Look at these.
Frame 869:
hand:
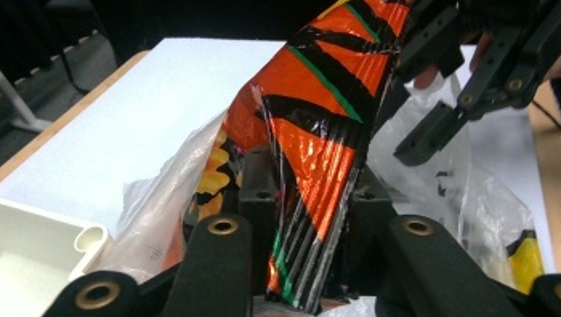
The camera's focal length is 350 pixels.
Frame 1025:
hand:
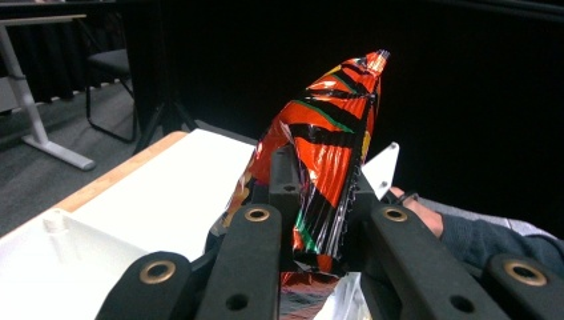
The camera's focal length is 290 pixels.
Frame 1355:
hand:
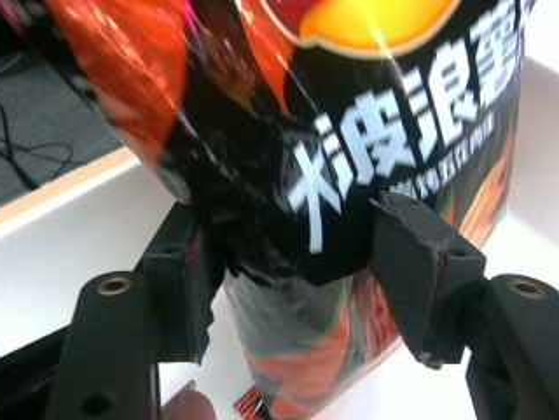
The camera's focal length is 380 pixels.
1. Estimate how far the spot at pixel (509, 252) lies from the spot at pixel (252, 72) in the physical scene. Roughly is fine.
~18 cm
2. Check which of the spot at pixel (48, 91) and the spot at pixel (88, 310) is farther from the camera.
The spot at pixel (48, 91)
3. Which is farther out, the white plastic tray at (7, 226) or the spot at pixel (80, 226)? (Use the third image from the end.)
The white plastic tray at (7, 226)
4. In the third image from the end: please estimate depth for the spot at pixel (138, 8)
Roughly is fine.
~134 cm
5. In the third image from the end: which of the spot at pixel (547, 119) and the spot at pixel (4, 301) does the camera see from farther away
The spot at pixel (547, 119)
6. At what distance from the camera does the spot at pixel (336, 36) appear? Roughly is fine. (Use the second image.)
~119 cm
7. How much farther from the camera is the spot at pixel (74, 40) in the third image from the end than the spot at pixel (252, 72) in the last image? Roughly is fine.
216 cm
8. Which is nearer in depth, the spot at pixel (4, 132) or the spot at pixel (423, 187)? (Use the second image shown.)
The spot at pixel (423, 187)
